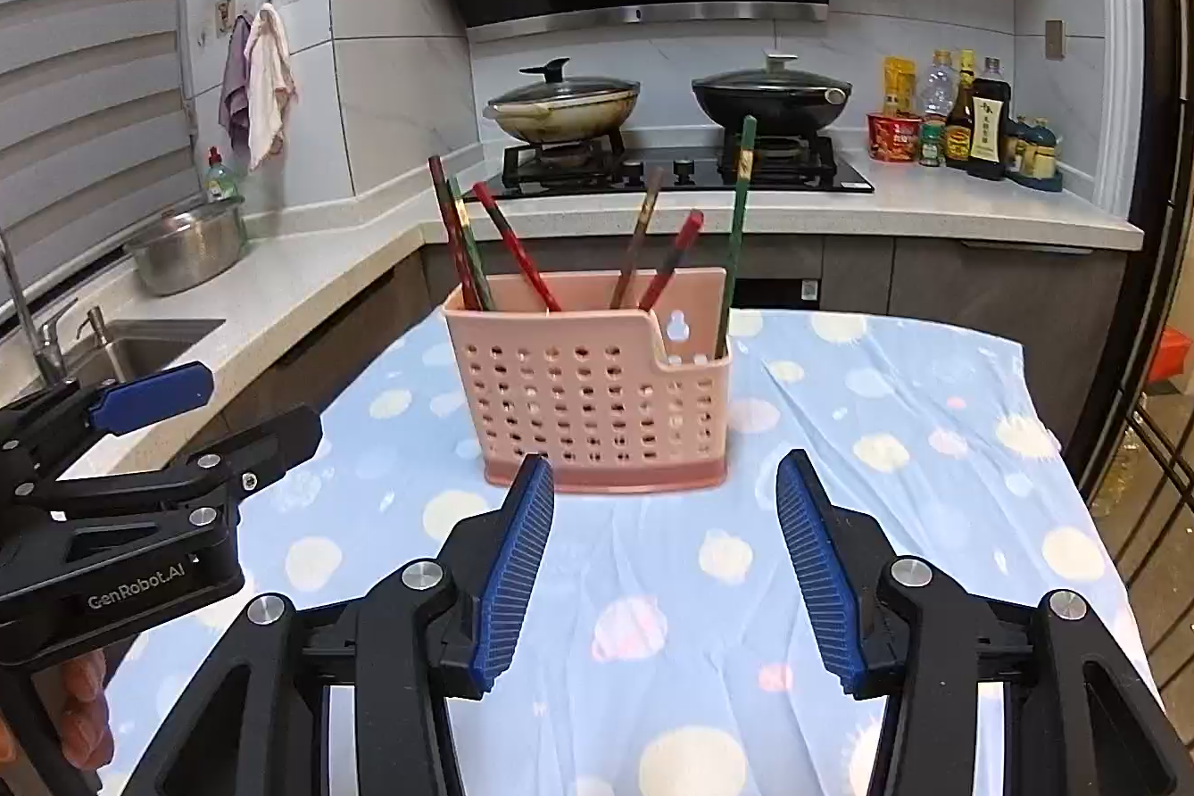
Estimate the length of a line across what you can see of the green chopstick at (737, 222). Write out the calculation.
True size ≈ 15.8 cm
Edge pixels: (721, 357), (750, 115)
Size in the image = √((750 - 721)² + (357 - 115)²) = 244 px
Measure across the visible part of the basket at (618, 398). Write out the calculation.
True size ≈ 17.8 cm
Edge pixels: (464, 386), (727, 378)
Size in the image = √((727 - 464)² + (386 - 378)²) = 263 px
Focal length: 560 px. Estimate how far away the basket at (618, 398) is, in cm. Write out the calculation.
Depth = focal length · true size / size in the image = 560 · 17.8 / 263 = 37.9 cm
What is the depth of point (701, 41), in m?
1.220
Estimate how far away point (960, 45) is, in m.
1.137
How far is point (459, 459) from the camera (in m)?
0.424
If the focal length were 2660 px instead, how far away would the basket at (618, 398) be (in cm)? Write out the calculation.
Depth = focal length · true size / size in the image = 2660 · 17.8 / 263 = 180.0 cm
